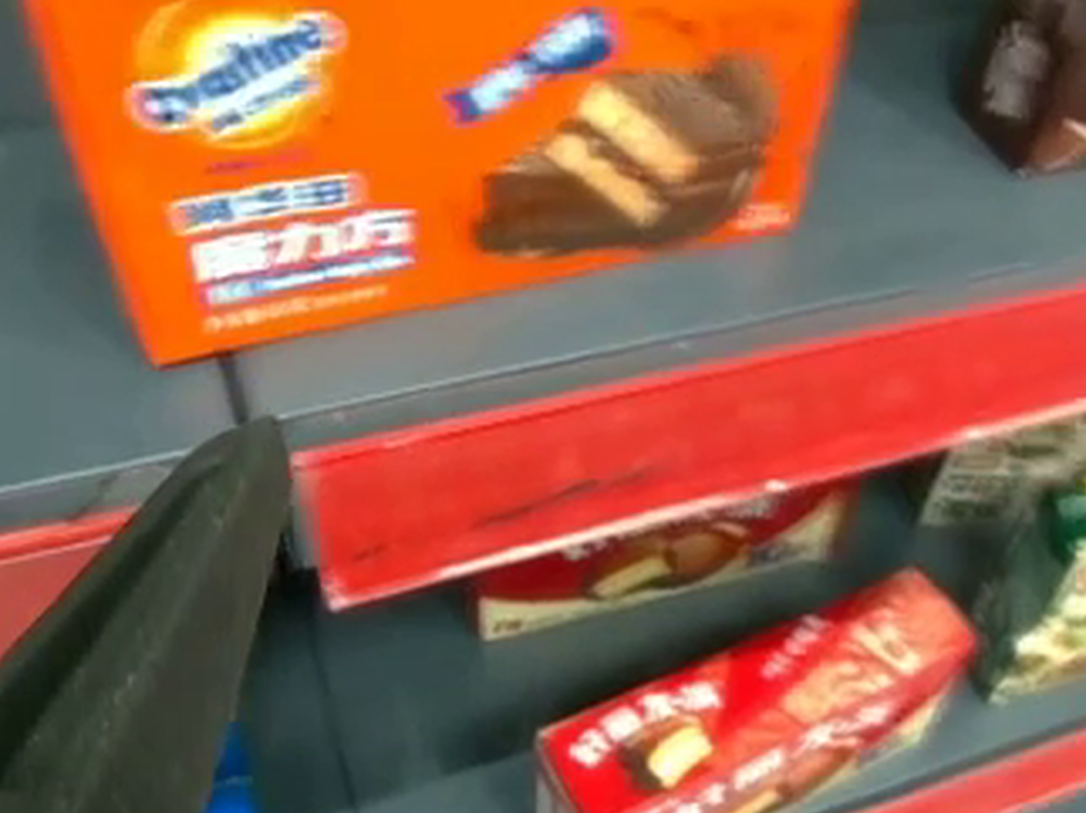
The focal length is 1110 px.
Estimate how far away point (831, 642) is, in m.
0.559
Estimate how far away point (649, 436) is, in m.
0.278
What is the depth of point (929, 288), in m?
0.295
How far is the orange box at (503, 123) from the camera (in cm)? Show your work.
True span ~ 16.9 cm
Edge pixels: (65, 123), (817, 123)
Span in the image = 817 - 65 = 752 px
Depth = focal length * true span / span in the image = 1110 * 16.9 / 752 = 24.9 cm
